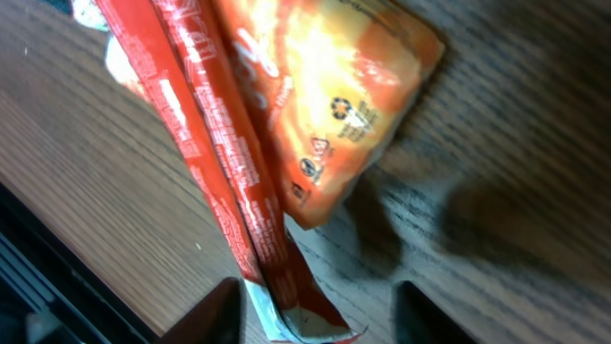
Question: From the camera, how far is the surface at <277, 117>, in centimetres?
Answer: 8.2

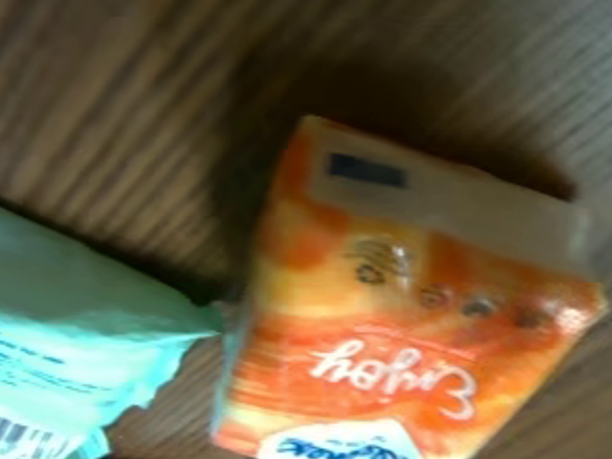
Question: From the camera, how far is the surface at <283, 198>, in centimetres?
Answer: 9.8

